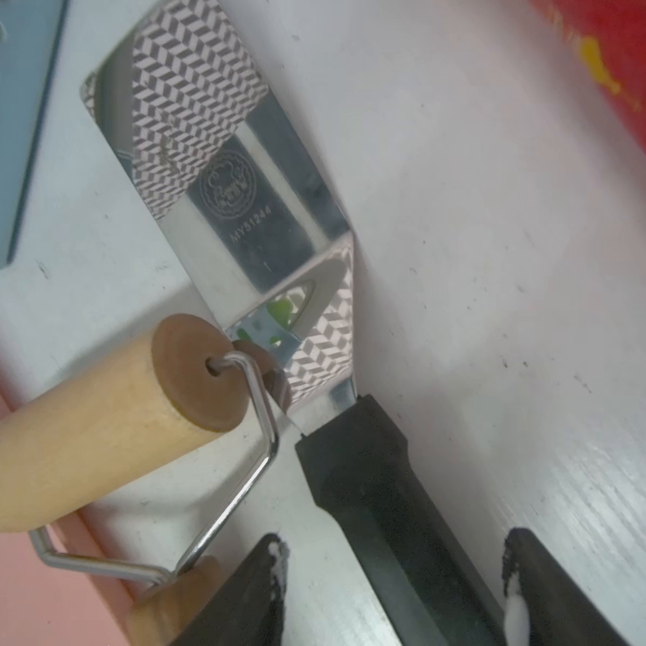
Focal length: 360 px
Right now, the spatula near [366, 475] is 1.6 centimetres from the gripper tips.
